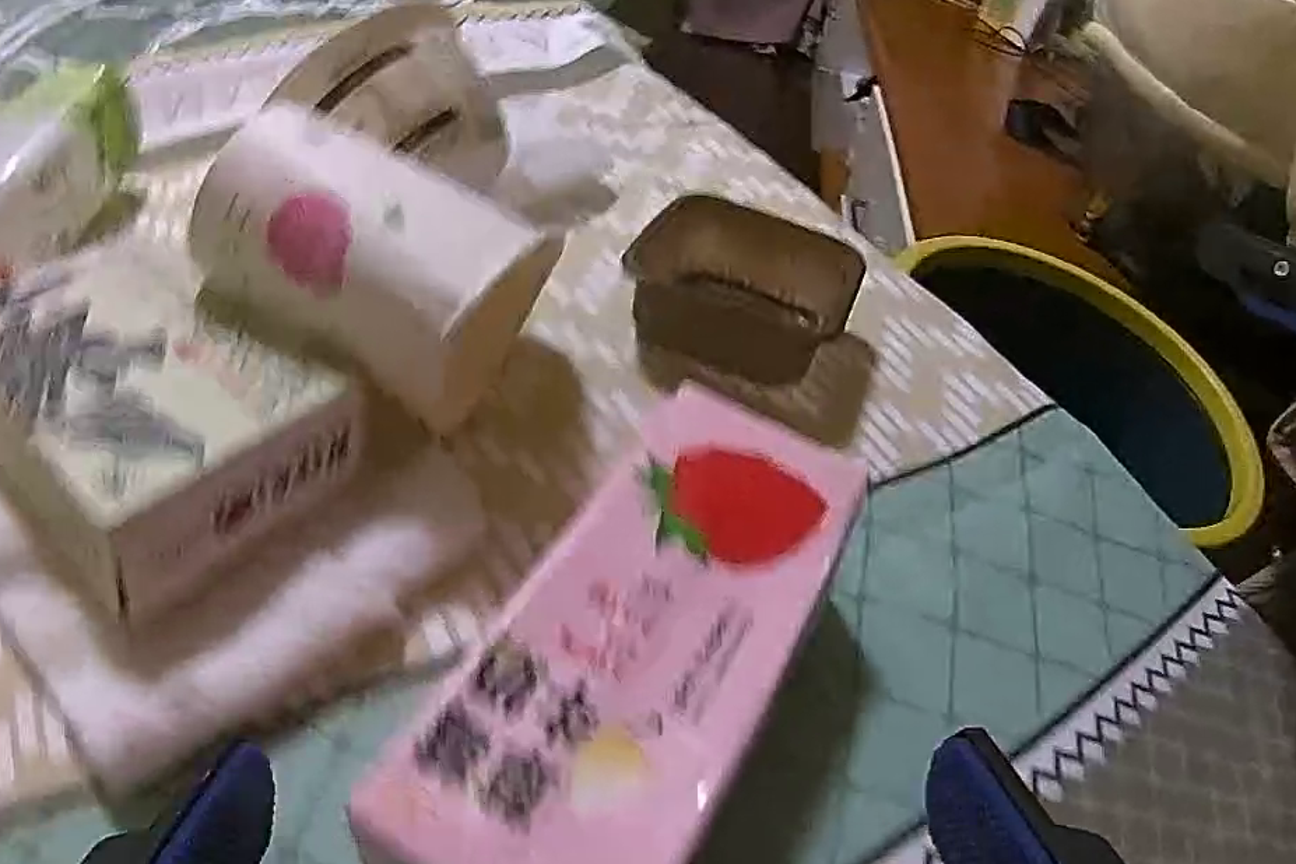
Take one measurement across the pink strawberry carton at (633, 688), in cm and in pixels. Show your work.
True span ~ 4.9 cm
Edges: (500, 614), (748, 753)
Span in pixels = sqrt((748 - 500)**2 + (753 - 614)**2) = 284 px
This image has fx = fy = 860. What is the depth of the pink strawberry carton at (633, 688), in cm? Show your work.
Depth = focal length * true span / span in pixels = 860 * 4.9 / 284 = 14.8 cm
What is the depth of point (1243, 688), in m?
0.204
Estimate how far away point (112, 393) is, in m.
0.176
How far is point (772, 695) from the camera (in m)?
0.146
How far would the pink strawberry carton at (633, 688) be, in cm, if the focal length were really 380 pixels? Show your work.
Depth = focal length * true span / span in pixels = 380 * 4.9 / 284 = 6.6 cm
